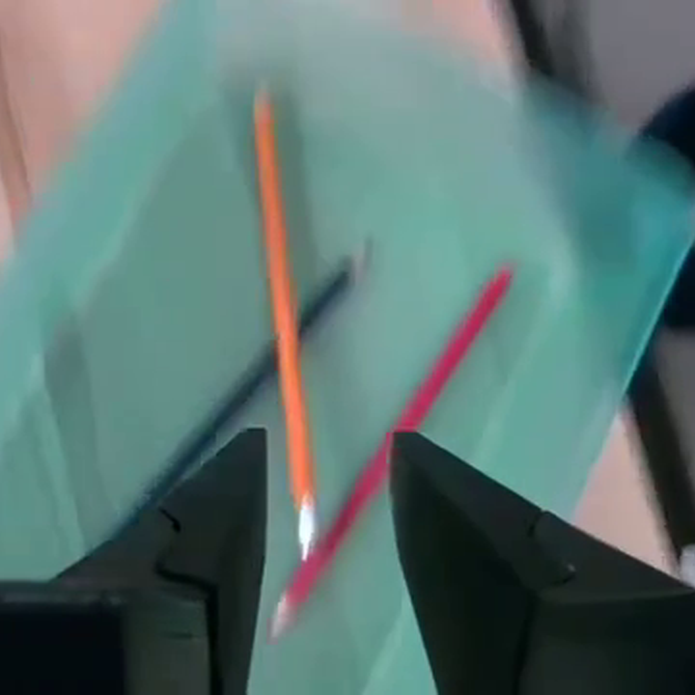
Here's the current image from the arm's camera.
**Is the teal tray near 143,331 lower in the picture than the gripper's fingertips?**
no

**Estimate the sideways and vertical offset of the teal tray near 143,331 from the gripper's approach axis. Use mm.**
66 millimetres left, 21 millimetres down

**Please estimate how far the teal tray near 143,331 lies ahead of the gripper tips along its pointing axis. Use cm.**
13.9 centimetres

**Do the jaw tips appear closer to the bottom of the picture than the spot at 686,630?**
no

